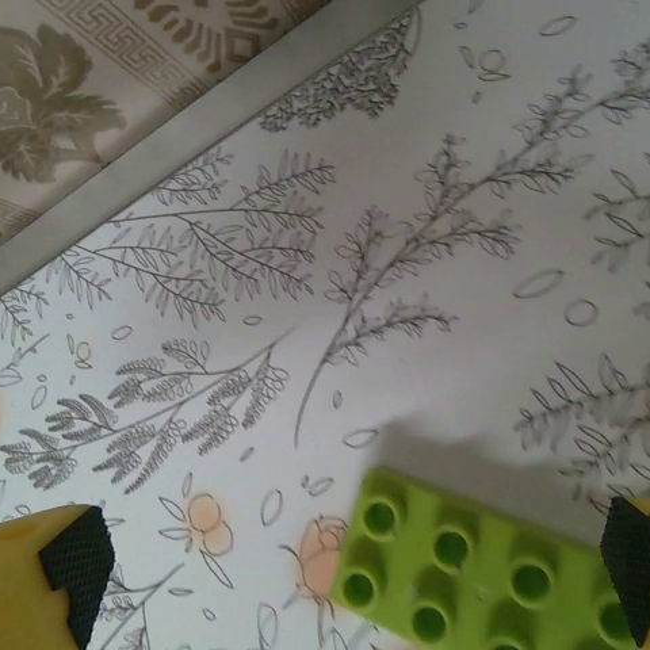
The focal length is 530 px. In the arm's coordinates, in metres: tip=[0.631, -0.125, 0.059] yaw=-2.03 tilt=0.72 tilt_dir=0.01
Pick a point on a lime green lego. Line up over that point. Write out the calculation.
Lime green lego: pixel (447, 572)
Where the gripper would land: (407, 501)
Offset right in the image ≈ 0.009 m
Offset up in the image ≈ -0.014 m
Image right, in the arm's axes = (cos(yaw), sin(yaw)) = (cos(-2.03), sin(-2.03)) = (-0.443, -0.896)
Image up, in the arm's axes = (-sin(yaw), cos(yaw)) = (0.896, -0.443)
Move = offset right × image right + offset up × image up = 0.009 × (-0.443, -0.896) + (-0.014) × (0.896, -0.443) = (-0.017, -0.002) m
Goal = tip + move = (0.631, -0.125) + (-0.017, -0.002) = (0.614, -0.127) m
Distance to move = √((-0.017)² + (-0.002)²) = 0.017 m
Lined up before the move (within 0.02 m)? 0.017 < 0.02, so yes
